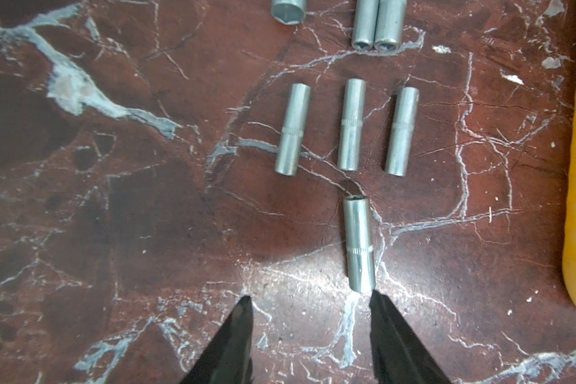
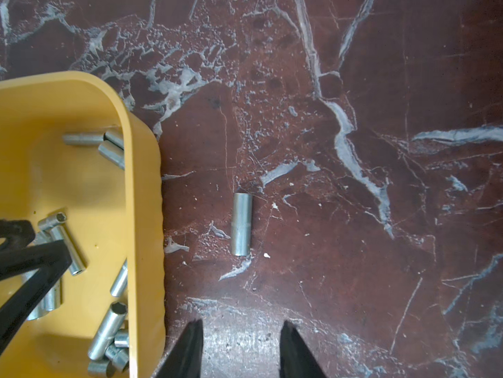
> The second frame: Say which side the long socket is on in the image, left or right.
Left.
